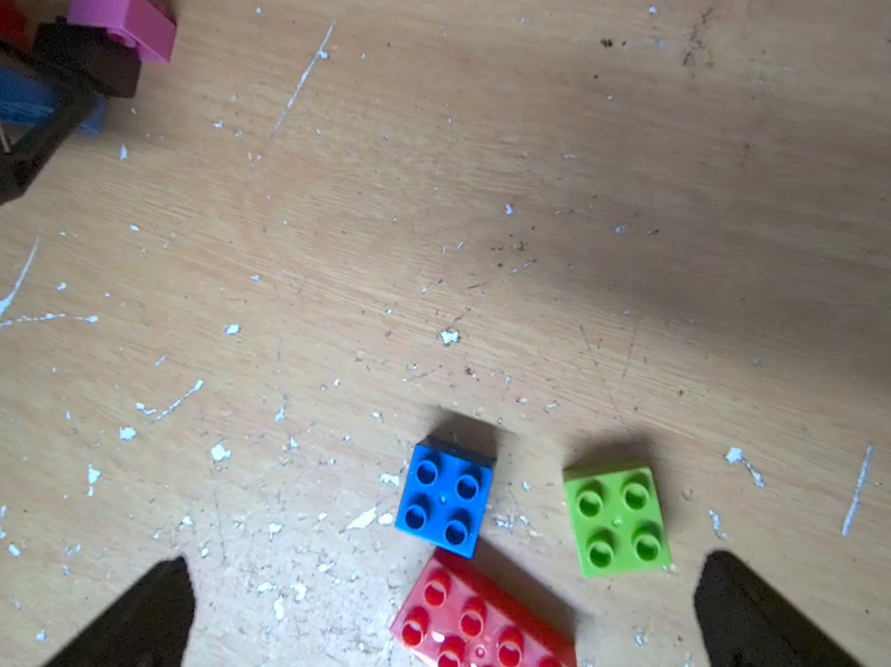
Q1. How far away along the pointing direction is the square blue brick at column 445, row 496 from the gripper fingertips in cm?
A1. I'd say 8.7 cm.

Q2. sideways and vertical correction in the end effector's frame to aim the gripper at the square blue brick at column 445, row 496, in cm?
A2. It's 0.5 cm right and 7.3 cm down.

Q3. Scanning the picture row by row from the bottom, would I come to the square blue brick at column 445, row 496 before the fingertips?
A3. No.

